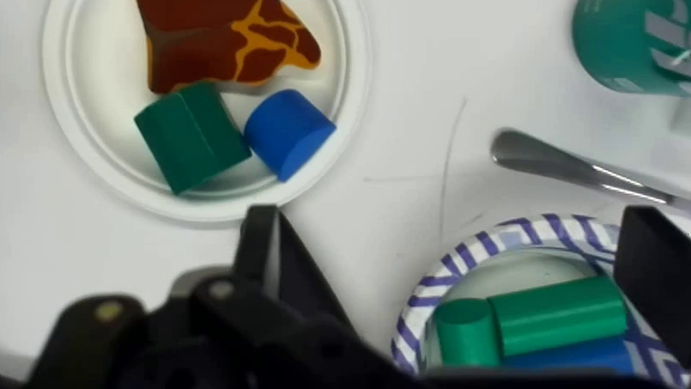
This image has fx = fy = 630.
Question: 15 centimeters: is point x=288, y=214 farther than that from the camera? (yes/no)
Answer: yes

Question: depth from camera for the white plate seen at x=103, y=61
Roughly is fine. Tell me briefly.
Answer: Close to 29 centimeters.

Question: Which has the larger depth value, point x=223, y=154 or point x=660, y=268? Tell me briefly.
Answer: Point x=223, y=154 is further.

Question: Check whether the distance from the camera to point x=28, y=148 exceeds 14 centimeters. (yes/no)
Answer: yes

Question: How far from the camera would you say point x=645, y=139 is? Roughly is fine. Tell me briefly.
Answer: Its depth is about 33 centimeters.

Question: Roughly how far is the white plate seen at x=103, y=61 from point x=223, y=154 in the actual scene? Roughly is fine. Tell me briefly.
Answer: Approximately 8 centimeters.

